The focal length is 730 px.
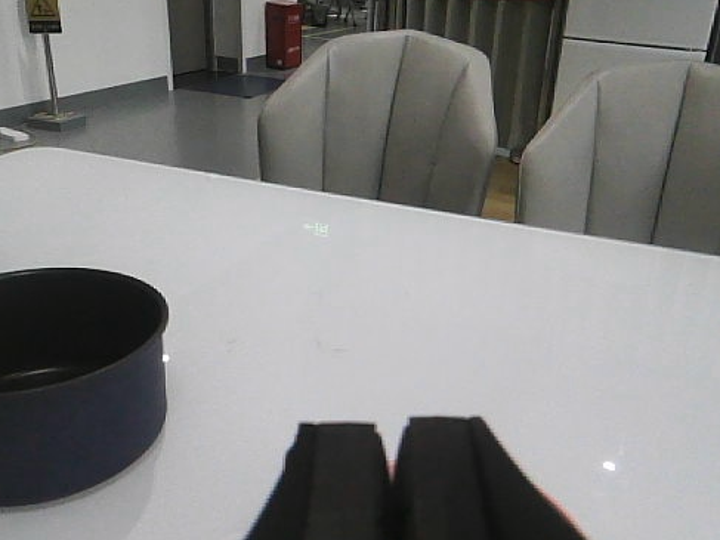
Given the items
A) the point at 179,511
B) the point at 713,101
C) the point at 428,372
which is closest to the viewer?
the point at 179,511

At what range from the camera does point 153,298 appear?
0.52m

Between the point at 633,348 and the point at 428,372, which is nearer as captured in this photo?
the point at 428,372

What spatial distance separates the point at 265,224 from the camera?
2.930ft

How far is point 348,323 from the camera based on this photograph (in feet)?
2.20

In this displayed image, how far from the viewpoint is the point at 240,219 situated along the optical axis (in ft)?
2.97

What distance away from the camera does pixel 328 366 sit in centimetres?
60.2

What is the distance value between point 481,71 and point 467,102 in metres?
0.08

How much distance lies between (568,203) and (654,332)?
2.082ft

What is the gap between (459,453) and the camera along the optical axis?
105 millimetres

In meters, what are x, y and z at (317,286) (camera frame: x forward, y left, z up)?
(0.739, 0.044, -0.017)

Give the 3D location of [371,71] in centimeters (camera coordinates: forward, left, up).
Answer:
(145.6, -2.4, 39.4)

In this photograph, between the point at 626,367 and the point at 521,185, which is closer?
the point at 626,367

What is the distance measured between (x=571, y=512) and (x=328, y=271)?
1.278 feet

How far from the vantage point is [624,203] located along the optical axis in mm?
1298

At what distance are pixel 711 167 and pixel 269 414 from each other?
1.00 m

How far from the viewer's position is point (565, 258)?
2.728ft
